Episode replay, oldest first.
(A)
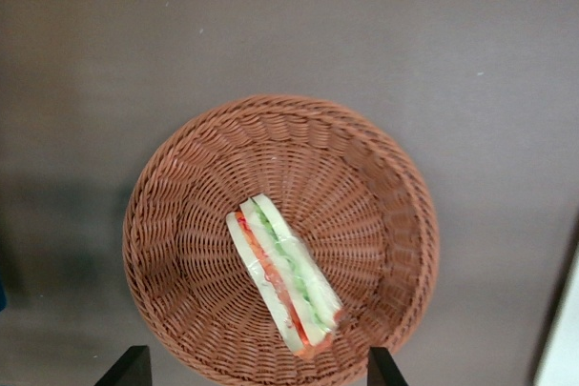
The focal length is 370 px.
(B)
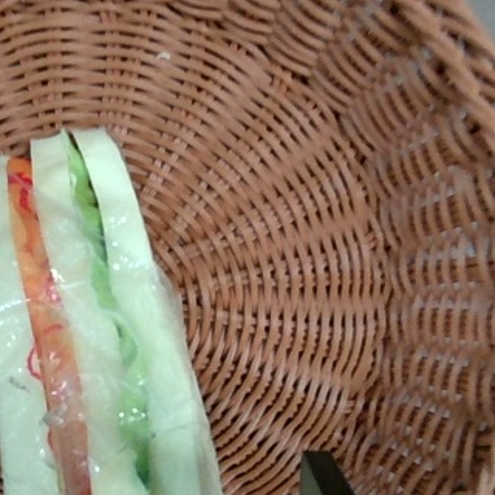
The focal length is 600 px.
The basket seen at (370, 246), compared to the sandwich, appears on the right side in the image.
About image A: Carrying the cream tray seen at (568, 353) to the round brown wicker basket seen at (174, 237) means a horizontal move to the left in the frame.
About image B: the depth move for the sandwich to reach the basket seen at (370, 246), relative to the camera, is farther
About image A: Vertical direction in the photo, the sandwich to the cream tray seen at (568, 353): down.
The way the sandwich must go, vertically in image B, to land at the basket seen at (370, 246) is up.
